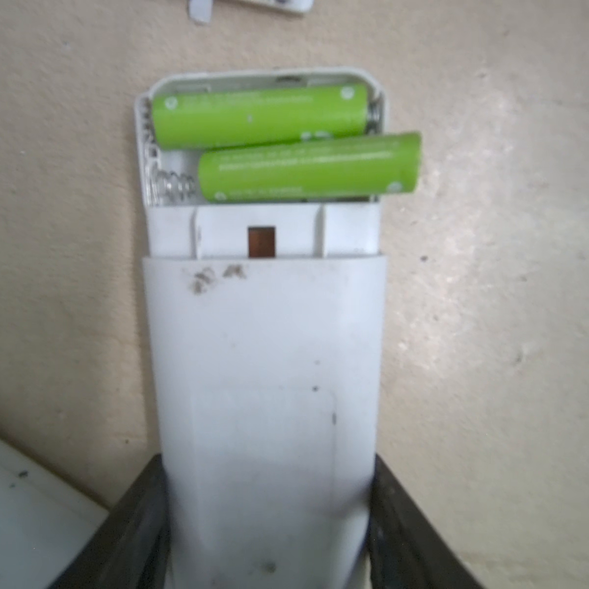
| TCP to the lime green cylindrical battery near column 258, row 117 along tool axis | 0.9 cm. |
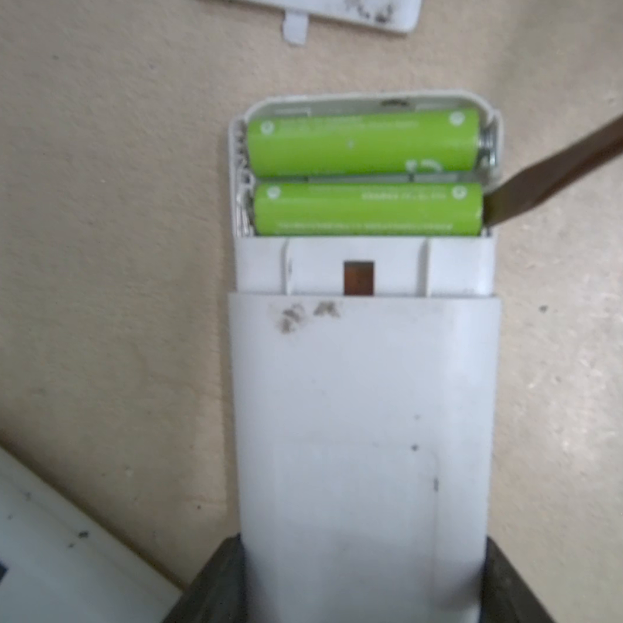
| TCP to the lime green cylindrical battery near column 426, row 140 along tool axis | 1.3 cm. |
